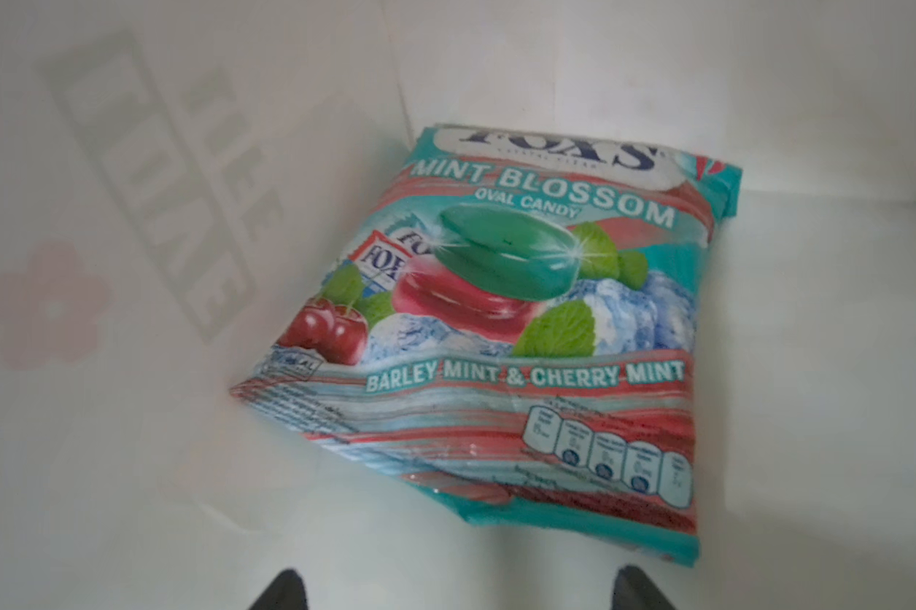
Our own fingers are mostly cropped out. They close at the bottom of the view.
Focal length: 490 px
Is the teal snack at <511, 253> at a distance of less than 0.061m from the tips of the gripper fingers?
No
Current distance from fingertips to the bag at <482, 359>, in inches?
3.5in
